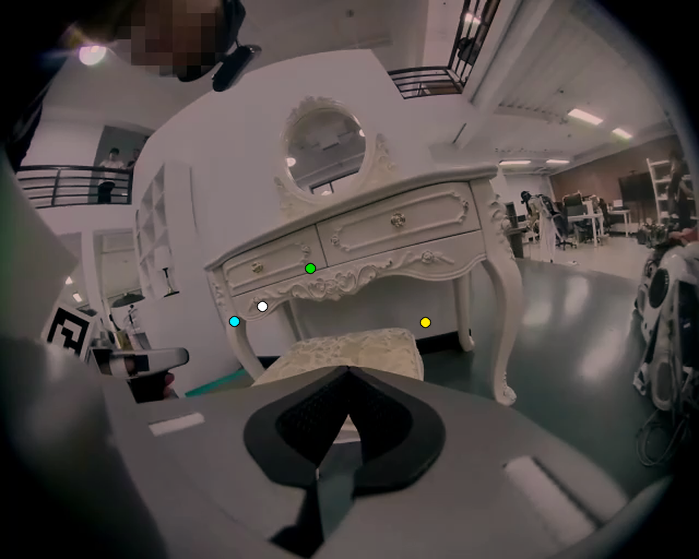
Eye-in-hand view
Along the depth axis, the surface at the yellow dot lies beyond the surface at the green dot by 36 centimetres.
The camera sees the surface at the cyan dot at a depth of 53 centimetres.
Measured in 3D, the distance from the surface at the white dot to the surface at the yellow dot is 74 centimetres.
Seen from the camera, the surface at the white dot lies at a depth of 47 centimetres.
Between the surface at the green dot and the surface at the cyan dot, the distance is 38 centimetres.
